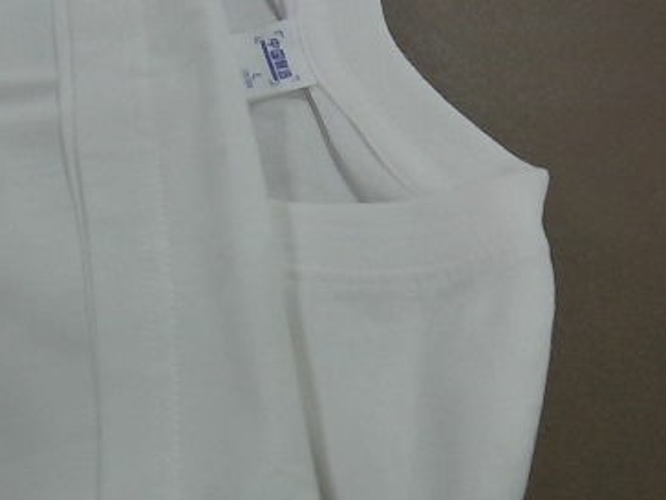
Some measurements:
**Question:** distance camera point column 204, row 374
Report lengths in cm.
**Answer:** 22.7 centimeters

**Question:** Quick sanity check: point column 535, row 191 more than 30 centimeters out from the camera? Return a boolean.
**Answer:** False

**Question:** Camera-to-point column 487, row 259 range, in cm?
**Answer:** 22.7 centimeters

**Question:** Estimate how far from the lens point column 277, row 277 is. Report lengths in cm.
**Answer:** 23.8 centimeters

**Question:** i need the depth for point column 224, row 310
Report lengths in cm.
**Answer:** 23.4 centimeters

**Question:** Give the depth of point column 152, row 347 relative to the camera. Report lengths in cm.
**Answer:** 23.2 centimeters

